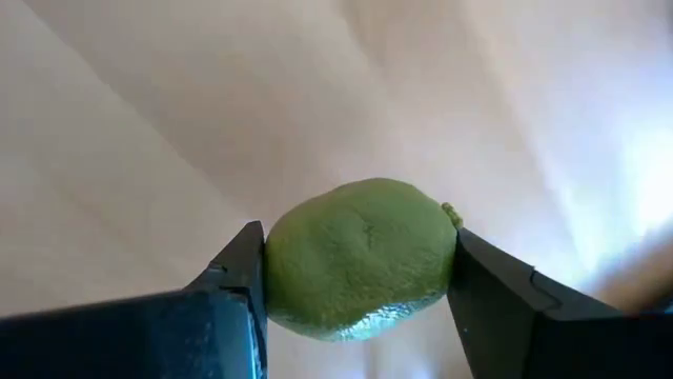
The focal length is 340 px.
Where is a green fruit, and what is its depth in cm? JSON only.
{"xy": [359, 257], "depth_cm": 8.5}
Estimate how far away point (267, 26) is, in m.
0.15
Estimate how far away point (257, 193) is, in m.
0.18
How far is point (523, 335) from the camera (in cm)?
6.8
